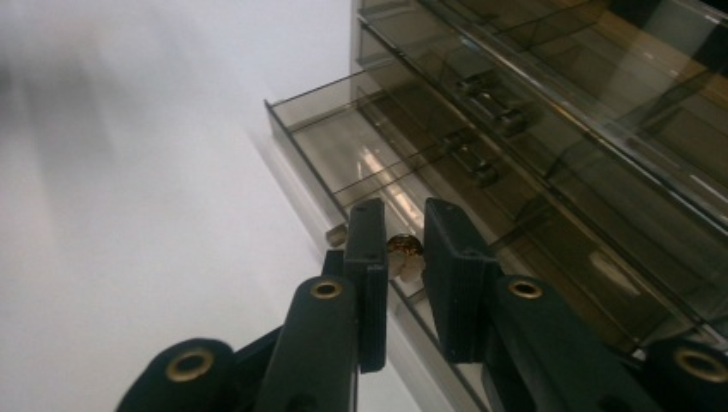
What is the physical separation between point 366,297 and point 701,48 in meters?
0.235

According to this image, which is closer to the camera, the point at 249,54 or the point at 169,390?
the point at 169,390

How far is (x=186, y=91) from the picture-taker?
281mm

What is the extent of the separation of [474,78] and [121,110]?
0.245 m

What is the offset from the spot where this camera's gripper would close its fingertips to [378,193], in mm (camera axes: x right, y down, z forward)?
(1, -14, 122)

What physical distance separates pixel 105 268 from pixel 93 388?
6.0 centimetres

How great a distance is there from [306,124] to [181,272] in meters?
0.126

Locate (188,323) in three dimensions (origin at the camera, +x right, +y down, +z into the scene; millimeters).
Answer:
(-87, 59, 184)

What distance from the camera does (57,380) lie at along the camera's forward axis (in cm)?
16.6

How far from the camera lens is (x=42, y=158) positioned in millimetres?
236

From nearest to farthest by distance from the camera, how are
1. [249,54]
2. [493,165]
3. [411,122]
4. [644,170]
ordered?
[644,170], [493,165], [411,122], [249,54]

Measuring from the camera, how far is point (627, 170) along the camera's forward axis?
0.125m

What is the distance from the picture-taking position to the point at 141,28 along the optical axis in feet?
1.063

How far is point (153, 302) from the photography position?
0.619 ft

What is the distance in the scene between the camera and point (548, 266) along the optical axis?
178 millimetres

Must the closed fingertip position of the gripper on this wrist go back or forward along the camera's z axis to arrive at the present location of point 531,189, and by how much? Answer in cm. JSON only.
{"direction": "forward", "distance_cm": 5.4}

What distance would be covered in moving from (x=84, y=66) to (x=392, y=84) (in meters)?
0.247

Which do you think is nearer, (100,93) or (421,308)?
(421,308)

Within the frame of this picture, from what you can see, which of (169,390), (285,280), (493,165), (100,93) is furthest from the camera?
(100,93)

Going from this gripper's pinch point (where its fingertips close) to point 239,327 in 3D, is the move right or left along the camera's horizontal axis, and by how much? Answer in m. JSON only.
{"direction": "left", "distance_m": 0.070}

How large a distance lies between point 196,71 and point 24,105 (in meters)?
0.117

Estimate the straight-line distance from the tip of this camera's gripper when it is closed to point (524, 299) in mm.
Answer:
56

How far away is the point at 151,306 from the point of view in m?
0.188

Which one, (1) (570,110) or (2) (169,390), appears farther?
(1) (570,110)

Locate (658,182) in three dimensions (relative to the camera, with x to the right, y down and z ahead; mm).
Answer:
(93, -7, 117)

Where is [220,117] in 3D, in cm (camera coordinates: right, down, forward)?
(-10.3, -6.3, 26.8)

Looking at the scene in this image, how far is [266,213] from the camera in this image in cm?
22.4
